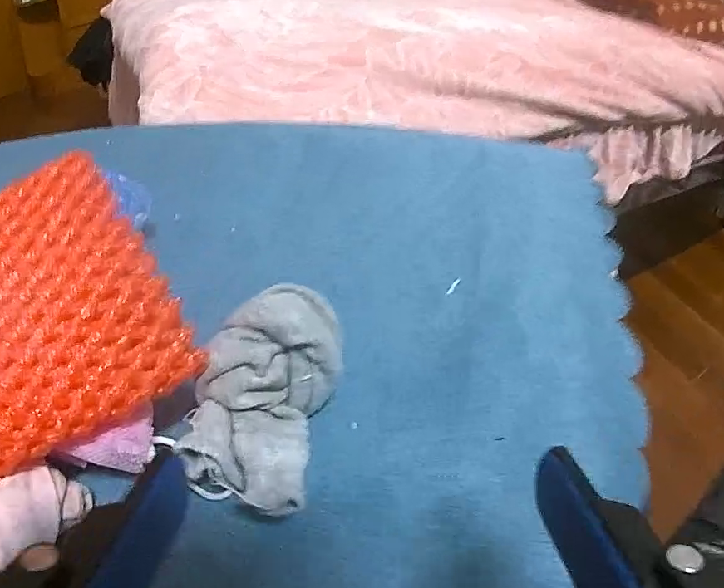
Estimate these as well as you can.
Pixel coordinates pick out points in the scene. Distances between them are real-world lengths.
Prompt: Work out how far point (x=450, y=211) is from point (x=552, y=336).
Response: It comes to 10.6cm.

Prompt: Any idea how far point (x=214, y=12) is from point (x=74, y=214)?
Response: They're about 59.0cm apart.

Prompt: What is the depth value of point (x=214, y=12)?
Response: 60.1cm.

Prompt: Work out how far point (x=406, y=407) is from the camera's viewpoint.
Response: It's 18.3cm away.

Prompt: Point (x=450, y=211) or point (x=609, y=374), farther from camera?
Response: Point (x=450, y=211).

